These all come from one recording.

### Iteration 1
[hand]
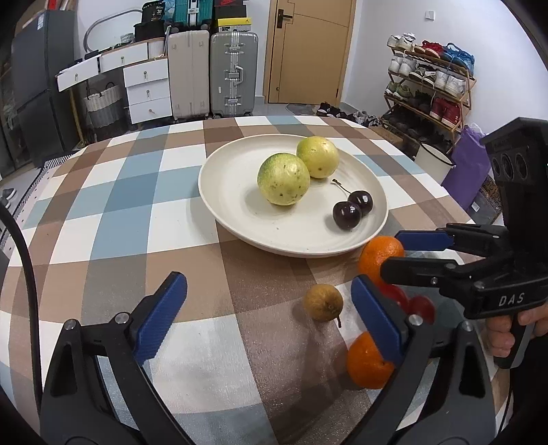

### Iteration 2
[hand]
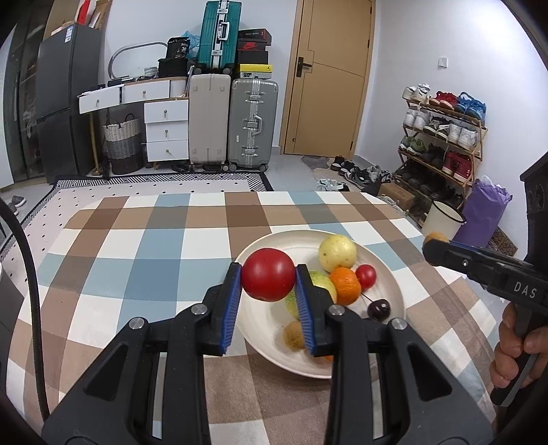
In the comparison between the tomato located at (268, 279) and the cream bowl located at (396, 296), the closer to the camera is the tomato.
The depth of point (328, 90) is 243.4 centimetres.
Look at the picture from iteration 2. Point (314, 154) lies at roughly 293.4 centimetres from the camera.
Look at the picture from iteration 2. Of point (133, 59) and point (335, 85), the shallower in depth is point (133, 59).
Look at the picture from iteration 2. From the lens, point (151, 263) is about 26.6 centimetres away.
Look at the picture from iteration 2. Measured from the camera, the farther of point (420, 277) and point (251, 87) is point (251, 87).
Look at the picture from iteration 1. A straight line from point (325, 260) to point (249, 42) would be 196.4 centimetres long.
